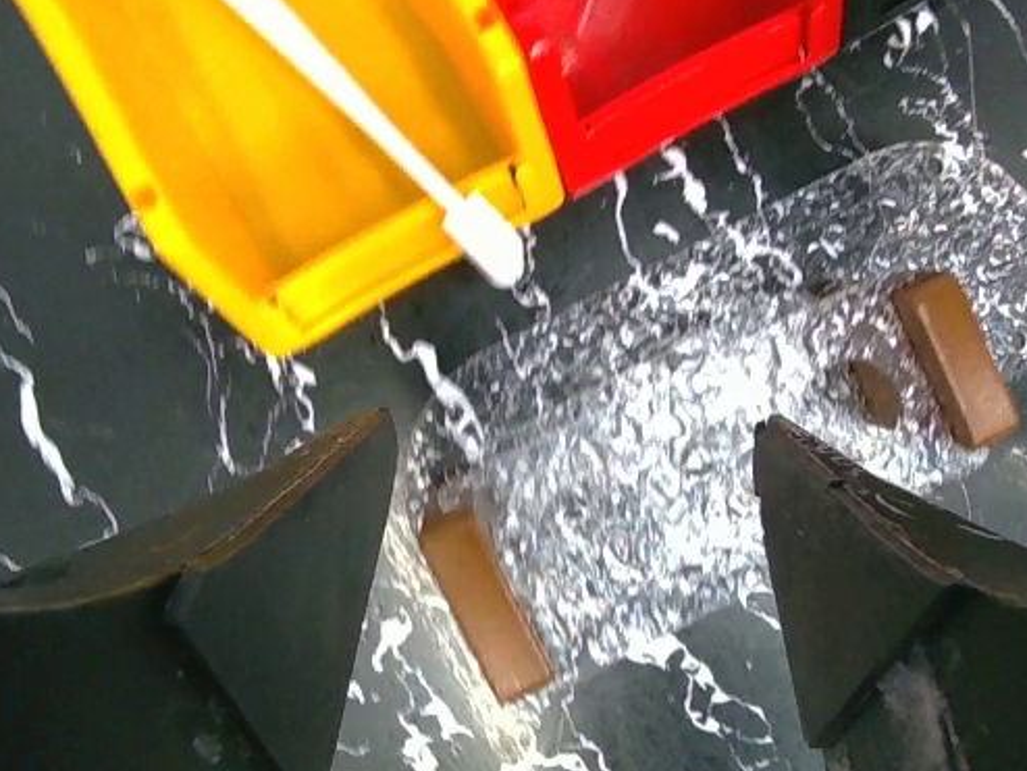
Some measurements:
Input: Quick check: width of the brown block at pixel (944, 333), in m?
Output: Roughly 0.02 metres.
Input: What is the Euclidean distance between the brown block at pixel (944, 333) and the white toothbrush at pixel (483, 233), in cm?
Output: Roughly 15 centimetres.
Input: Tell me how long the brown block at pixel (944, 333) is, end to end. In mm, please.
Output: Roughly 58 millimetres.
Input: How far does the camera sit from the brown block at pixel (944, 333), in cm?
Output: Roughly 26 centimetres.
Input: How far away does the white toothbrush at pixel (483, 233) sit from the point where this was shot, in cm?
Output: Roughly 27 centimetres.
